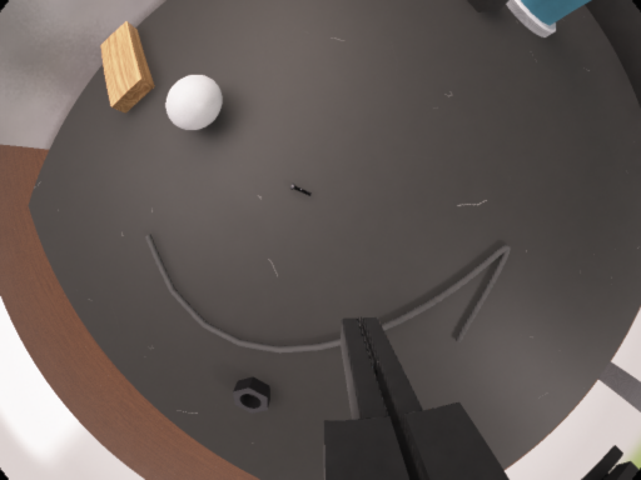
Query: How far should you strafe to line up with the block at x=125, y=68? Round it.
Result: Left by 20 cm
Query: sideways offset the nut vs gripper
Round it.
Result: Left by 9 cm
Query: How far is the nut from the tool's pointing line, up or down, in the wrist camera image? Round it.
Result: Down by 11 cm
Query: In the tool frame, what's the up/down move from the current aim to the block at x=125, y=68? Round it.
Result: Up by 21 cm
